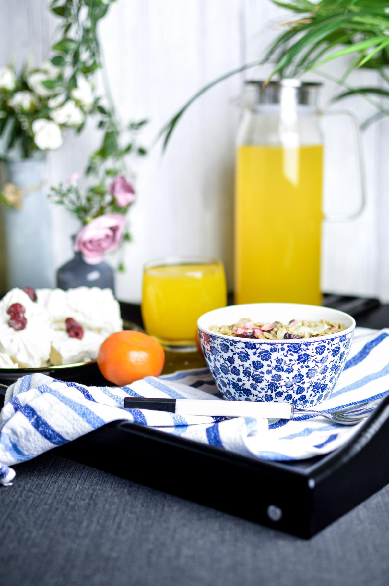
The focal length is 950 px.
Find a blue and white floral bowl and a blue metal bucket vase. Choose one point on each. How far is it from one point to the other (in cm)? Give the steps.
Blue and white floral bowl: pixel (275, 357), depth ≈ 80.9 cm
Blue metal bucket vase: pixel (29, 229), depth ≈ 127.9 cm
Offset across the image ≈ 32.4 cm
Depth offset = 127.9 - 80.9 = 47.0 cm
Total distance = √(offset across the image² + depth offset²) = √(32.4² + 47.0²) = 57.1 cm
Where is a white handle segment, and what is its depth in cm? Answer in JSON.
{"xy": [234, 408], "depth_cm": 80.0}
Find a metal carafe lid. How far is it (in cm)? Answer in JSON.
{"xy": [284, 88], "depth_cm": 108.0}
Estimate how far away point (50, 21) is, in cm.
136.0
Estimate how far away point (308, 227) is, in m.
1.128
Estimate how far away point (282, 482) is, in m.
0.709
